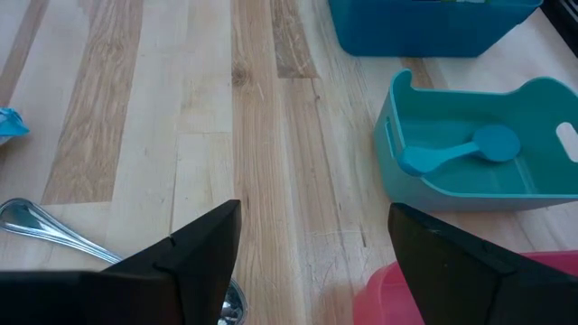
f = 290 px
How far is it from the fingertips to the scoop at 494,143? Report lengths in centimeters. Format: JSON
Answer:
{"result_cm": 22.7}
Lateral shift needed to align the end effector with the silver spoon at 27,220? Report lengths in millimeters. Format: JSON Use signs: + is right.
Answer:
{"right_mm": -186}
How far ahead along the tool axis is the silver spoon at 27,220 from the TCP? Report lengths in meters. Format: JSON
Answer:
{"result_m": 0.073}
